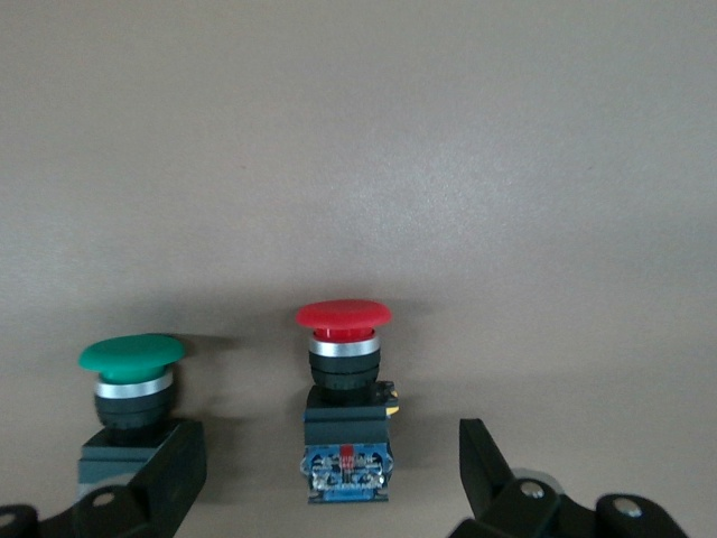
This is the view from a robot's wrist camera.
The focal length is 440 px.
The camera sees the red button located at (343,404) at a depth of 0.177 meters.
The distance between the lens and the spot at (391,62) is 0.191 meters.
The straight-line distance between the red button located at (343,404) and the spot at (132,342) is 0.094 meters.
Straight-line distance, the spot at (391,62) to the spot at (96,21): 0.130 meters.
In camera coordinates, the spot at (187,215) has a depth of 0.192 meters.
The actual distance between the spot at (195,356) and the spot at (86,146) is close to 0.105 meters.
